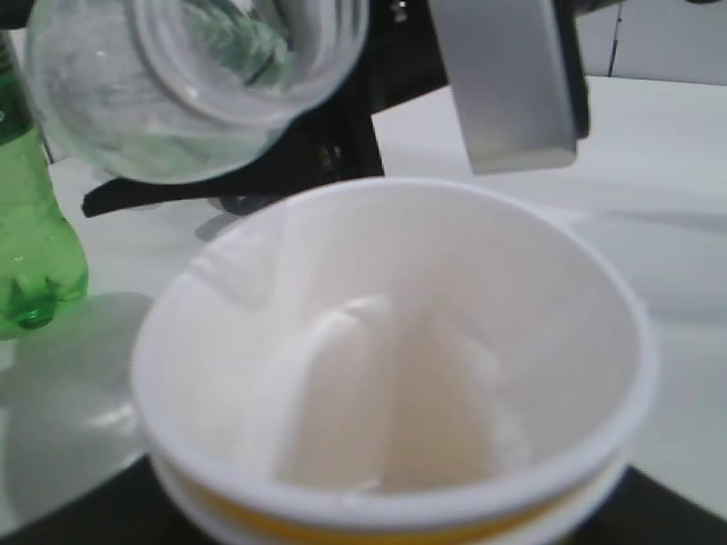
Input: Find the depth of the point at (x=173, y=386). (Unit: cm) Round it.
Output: Approximately 8 cm.
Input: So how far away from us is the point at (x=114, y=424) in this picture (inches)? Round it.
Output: Approximately 9 in.
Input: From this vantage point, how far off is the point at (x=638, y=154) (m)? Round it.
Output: Approximately 0.44 m.
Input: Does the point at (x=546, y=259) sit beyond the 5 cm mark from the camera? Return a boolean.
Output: True
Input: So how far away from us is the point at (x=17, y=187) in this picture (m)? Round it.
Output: Approximately 0.26 m.
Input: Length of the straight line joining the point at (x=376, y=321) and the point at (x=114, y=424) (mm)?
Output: Approximately 158 mm.
